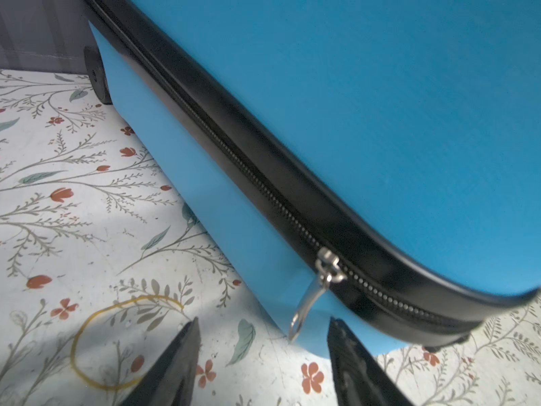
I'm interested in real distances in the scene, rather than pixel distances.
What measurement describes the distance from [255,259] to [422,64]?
0.351ft

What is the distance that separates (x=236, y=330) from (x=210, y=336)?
0.018 m

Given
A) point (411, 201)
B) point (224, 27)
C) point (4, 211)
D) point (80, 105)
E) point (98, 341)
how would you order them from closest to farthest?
point (411, 201) < point (224, 27) < point (98, 341) < point (4, 211) < point (80, 105)

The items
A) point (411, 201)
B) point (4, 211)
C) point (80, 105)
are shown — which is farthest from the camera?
point (80, 105)

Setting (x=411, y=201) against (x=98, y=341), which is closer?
(x=411, y=201)

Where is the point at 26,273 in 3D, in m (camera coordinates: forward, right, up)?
(0.141, -0.157, -0.042)

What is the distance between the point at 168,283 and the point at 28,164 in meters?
0.169

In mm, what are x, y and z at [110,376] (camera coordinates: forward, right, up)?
(121, -88, -89)

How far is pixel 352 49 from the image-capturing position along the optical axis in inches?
2.40

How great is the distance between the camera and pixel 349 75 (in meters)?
0.063

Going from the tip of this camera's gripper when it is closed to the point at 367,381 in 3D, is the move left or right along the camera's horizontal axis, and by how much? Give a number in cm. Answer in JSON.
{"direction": "right", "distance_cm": 3.0}

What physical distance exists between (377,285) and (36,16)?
485 mm

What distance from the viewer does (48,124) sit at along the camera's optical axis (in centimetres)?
23.5

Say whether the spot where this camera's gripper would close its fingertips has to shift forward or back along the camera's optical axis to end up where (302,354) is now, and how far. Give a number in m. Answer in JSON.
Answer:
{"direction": "forward", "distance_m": 0.063}

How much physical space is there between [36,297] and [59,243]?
0.121ft

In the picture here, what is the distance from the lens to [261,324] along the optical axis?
162 millimetres

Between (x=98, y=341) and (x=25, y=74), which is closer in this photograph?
(x=98, y=341)

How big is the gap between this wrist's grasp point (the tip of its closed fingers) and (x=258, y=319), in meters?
0.075

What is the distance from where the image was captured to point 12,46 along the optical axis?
0.300 m

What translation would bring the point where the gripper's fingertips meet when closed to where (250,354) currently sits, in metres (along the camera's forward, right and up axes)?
(0.054, -0.010, -0.041)

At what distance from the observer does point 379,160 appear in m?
0.064

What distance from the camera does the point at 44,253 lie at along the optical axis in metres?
0.152

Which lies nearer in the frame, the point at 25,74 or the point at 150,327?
the point at 150,327

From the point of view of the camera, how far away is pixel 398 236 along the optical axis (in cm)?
6.7

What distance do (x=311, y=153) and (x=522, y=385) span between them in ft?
0.870

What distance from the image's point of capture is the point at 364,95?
6.2 cm

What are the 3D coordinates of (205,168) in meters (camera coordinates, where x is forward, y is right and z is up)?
(0.133, -0.038, 0.019)
